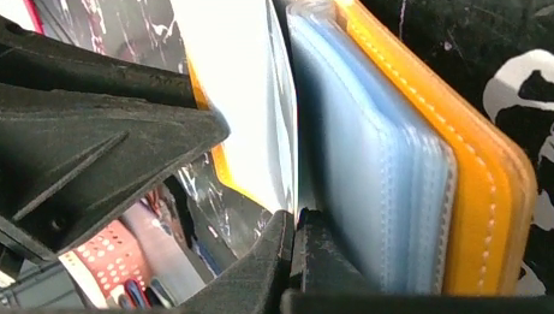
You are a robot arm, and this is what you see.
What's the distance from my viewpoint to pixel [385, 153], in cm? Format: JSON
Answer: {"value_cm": 8.5}
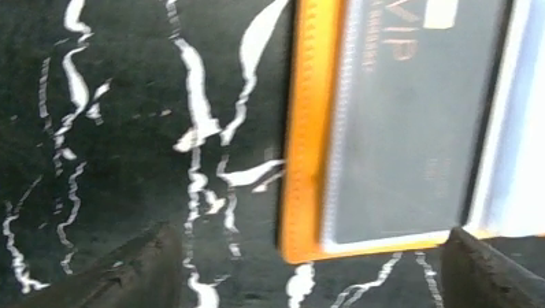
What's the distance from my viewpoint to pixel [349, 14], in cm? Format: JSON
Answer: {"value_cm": 16.6}
